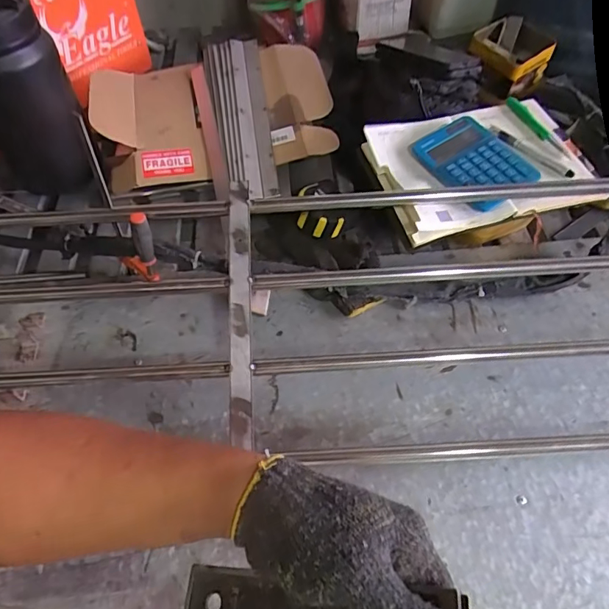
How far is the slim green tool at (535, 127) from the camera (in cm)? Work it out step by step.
Edge pixels: (507, 98), (568, 156)
Real size across the line of sight ≈ 11.7 cm
Apparent size = √((568 - 507)² + (156 - 98)²) = 84 px
Focal length ≈ 480 px
Depth = focal length · real size / apparent size = 480 · 11.7 / 84 = 66.9 cm
